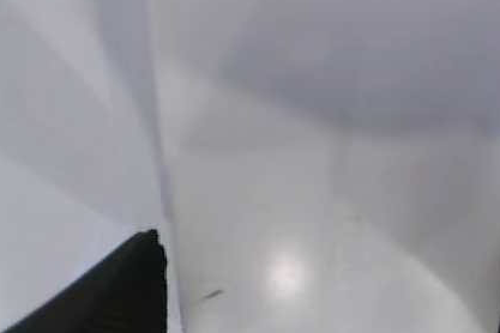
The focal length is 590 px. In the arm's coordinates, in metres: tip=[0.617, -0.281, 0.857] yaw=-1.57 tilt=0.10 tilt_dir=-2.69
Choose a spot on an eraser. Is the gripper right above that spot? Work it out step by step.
Eraser: pixel (345, 179)
Spot straight below the gripper: (330, 266)
Gap right in the picture: about 0.002 m
Gap up in the picture: about 0.026 m
Picture right, in the arm's axes = (cos(yaw), sin(yaw)) = (cos(-1.57), sin(-1.57)) = (0.001, -1.000)
Picture up, in the arm's axes = (-sin(yaw), cos(yaw)) = (1.000, 0.001)
Move = gap right * picture right + gap up * picture up = 0.002 * (0.001, -1.000) + 0.026 * (1.000, 0.001) = (0.026, -0.002) m
Goal = tip + move = (0.617, -0.281) + (0.026, -0.002) = (0.643, -0.283) m
Length of the move = sqrt(0.026^2 + (-0.002)^2) = 0.026 m
Lined up (within 0.02 m)? 0.026 >= 0.02, so no
